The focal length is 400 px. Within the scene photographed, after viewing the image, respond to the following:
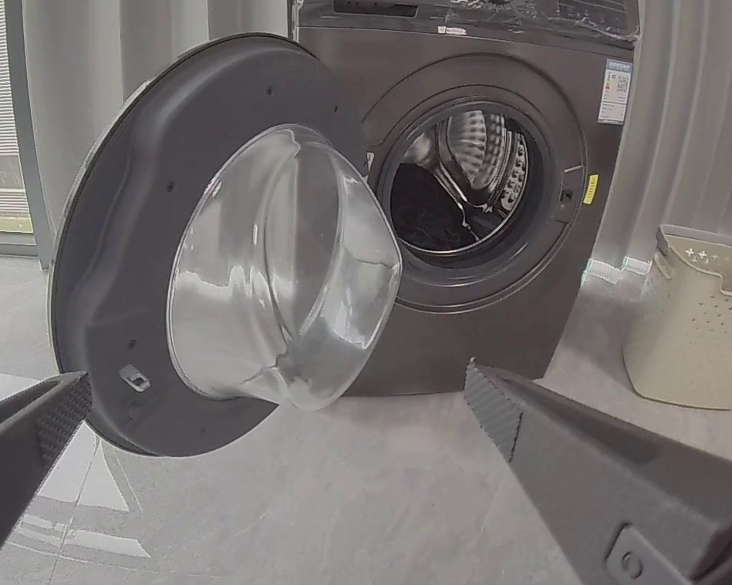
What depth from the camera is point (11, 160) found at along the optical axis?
3.114 feet

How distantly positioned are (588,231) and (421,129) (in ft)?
1.329

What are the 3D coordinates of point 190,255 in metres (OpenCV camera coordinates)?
(-0.130, -0.024, 0.282)

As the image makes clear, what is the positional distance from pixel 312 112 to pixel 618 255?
1.445 m

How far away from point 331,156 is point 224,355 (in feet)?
0.720

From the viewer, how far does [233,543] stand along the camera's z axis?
58.9 cm

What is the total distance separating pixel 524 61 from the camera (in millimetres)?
540

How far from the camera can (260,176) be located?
305 mm

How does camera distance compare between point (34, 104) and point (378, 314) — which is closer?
point (378, 314)

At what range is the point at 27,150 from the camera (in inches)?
31.75

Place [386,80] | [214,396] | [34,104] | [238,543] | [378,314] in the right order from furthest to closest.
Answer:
1. [34,104]
2. [238,543]
3. [386,80]
4. [378,314]
5. [214,396]

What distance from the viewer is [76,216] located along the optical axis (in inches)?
8.18

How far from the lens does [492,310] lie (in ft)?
2.630

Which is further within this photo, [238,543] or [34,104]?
[34,104]

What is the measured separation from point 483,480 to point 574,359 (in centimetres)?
46.8

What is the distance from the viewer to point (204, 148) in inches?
10.17

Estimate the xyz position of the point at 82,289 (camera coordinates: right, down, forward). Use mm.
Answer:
(-180, 8, 222)

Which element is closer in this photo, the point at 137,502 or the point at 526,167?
the point at 137,502

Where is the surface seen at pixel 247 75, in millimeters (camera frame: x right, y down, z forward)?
(-89, -167, 271)

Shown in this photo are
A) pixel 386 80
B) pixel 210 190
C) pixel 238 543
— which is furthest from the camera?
pixel 238 543

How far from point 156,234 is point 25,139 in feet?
3.327

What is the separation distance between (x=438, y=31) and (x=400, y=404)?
0.719 m

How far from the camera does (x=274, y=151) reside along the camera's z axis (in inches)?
12.65
